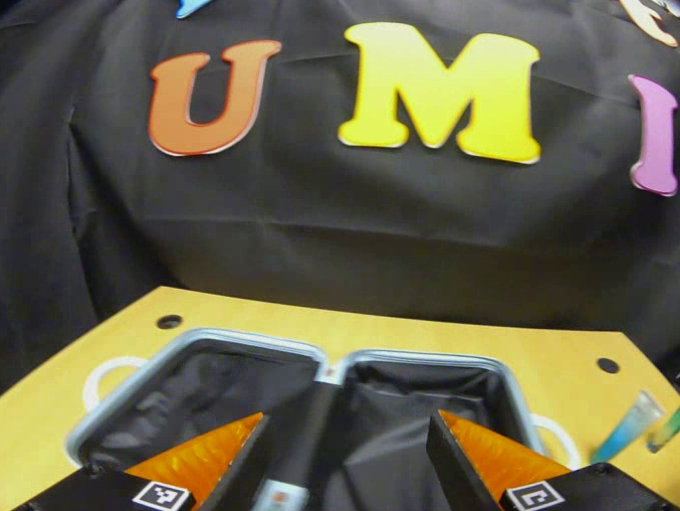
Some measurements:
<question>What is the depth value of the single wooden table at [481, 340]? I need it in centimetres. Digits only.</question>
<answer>49.3</answer>
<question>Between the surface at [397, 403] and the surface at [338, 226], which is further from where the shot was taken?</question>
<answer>surface at [338, 226]</answer>
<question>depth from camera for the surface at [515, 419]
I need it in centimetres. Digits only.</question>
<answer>24.5</answer>
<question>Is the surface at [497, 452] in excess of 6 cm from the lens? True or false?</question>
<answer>true</answer>
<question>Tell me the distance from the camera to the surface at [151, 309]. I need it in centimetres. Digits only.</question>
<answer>54.8</answer>
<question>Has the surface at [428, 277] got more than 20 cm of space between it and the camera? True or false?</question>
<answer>true</answer>
